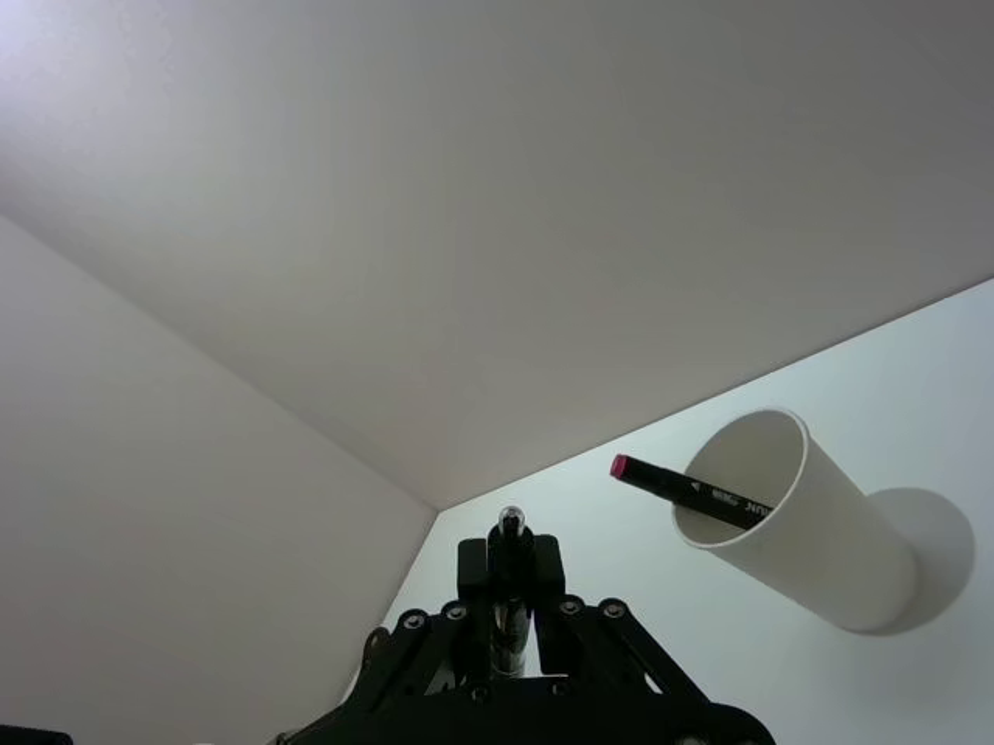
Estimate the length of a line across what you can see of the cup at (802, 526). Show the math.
True size ≈ 7.1 cm
Edges: (768, 588), (836, 465)
Size in the image = √((836 − 768)² + (588 − 465)²) = 141 px
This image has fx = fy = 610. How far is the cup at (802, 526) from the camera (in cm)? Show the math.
Depth = focal length × true size ÷ size in the image = 610 × 7.1 ÷ 141 = 30.7 cm
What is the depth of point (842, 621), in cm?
33.2
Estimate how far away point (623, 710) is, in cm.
10.4
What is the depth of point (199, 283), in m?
0.816
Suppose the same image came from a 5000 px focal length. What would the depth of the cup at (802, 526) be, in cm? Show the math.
Depth = focal length × true size ÷ size in the image = 5000 × 7.1 ÷ 141 = 251.8 cm
